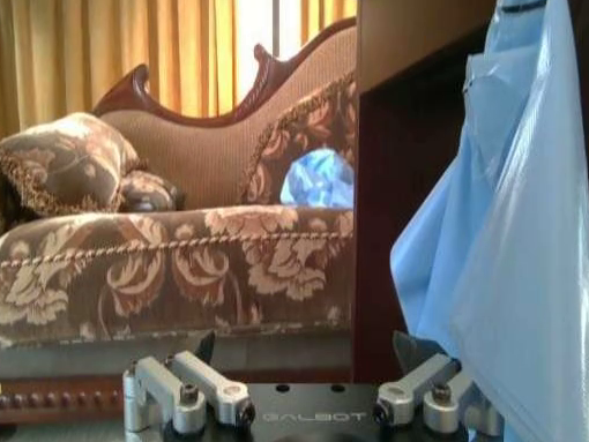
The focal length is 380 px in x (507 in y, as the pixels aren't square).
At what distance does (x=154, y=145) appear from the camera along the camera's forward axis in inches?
66.66

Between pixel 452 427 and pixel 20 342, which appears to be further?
pixel 20 342

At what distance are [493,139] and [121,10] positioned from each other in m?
2.51

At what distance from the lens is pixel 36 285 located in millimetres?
842

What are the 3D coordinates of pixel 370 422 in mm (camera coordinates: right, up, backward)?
(27, -55, -137)

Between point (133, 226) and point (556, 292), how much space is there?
895 mm

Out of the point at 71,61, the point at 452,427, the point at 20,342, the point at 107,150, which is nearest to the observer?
the point at 452,427

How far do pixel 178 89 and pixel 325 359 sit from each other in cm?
178.1

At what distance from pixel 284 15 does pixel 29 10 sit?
1.53 meters

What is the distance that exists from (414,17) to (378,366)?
0.41m

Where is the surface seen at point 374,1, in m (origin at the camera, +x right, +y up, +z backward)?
(0.110, 0.226, -0.516)

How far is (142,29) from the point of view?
2.24 metres

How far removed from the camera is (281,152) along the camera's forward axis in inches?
58.66

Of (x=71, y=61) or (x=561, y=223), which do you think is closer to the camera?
(x=561, y=223)

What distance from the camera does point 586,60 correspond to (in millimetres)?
197

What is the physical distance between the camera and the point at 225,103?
2.29 m

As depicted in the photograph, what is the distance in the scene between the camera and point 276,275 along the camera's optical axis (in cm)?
89.4

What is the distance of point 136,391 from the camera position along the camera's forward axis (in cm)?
15.3

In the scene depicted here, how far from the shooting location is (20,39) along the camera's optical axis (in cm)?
219.2

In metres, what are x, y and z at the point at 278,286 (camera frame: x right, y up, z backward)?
(-0.037, -0.117, -0.893)

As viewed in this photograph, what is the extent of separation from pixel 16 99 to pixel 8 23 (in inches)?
13.35

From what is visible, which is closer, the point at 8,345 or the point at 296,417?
the point at 296,417

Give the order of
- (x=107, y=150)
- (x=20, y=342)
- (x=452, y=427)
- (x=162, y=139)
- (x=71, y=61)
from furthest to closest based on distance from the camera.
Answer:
(x=71, y=61) → (x=162, y=139) → (x=107, y=150) → (x=20, y=342) → (x=452, y=427)
